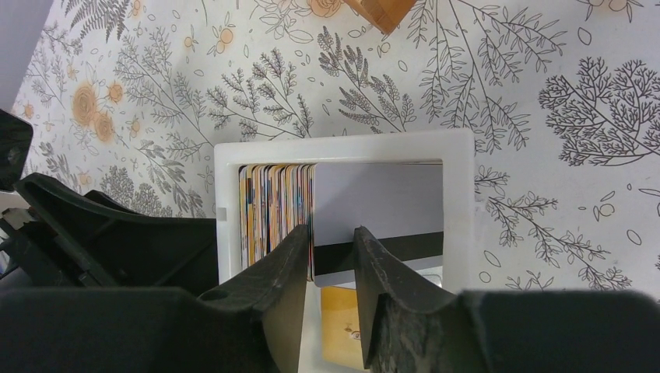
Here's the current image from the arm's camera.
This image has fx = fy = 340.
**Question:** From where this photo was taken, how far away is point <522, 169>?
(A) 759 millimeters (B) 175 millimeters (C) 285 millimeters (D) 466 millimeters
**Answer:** (B)

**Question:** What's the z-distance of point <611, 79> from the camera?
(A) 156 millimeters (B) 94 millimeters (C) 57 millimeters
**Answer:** (A)

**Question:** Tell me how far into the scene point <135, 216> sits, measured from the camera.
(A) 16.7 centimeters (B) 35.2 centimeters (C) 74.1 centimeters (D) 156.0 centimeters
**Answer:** (A)

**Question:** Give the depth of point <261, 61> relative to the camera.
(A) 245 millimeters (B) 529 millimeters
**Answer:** (A)

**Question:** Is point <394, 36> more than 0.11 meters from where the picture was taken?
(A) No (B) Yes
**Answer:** (B)

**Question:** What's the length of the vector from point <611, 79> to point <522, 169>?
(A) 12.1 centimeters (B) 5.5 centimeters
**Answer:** (B)

